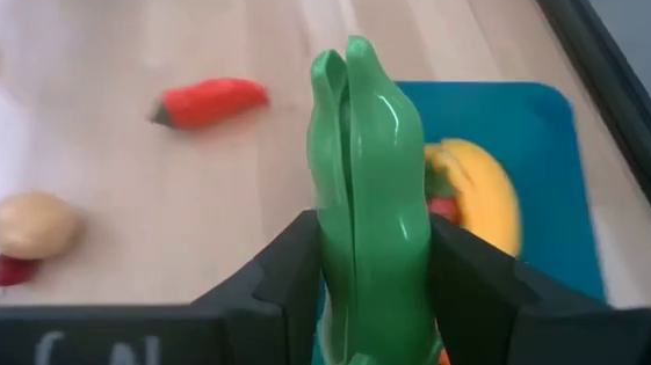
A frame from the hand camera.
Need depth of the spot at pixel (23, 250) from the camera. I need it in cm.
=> 24.0 cm
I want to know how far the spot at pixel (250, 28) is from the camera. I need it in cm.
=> 32.9 cm
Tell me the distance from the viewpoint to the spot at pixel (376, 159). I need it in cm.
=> 8.5 cm
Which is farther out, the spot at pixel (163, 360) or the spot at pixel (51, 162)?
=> the spot at pixel (51, 162)
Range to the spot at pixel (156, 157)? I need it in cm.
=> 28.8 cm
